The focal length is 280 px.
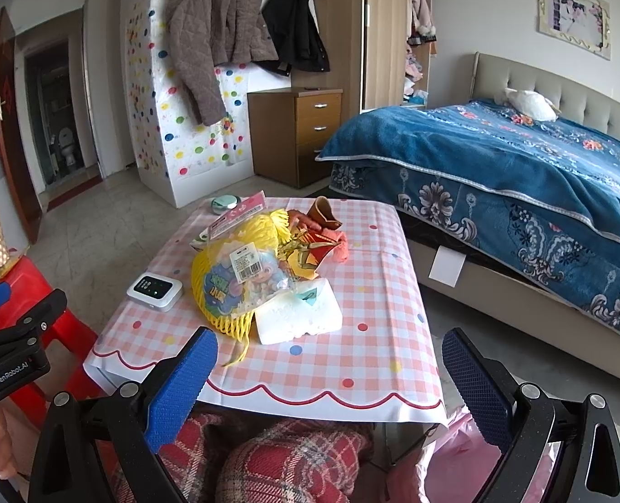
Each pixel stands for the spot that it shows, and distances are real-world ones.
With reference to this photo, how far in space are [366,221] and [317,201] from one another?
184mm

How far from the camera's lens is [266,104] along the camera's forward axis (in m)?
1.502

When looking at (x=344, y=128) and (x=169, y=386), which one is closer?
(x=169, y=386)

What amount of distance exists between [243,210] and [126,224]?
153.8cm

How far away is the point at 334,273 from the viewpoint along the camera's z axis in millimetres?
421

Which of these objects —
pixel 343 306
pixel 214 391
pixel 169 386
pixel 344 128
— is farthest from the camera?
pixel 344 128

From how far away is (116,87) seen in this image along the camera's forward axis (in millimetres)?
1999

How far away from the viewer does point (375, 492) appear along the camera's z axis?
0.420 m

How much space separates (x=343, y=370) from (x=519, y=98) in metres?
2.127

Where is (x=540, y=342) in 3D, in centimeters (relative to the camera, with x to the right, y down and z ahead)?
(79.4, 32.0, 69.3)

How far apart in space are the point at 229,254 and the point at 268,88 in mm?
1736

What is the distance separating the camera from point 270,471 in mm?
222

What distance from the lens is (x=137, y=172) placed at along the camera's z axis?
2.281m

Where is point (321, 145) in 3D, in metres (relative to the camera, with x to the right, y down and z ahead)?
(0.066, -0.648, 1.634)

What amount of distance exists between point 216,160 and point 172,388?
5.696 feet

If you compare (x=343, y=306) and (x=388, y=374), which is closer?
(x=388, y=374)

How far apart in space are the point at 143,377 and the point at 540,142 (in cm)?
138.9

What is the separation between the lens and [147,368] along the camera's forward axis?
11.11 inches

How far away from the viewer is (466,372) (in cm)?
8.2

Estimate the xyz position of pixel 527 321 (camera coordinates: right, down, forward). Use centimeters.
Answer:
(60.0, 19.7, 58.8)

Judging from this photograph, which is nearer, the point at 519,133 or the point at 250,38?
the point at 519,133

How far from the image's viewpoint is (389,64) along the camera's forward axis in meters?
1.541

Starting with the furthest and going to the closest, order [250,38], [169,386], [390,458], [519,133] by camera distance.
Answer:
1. [250,38]
2. [519,133]
3. [390,458]
4. [169,386]
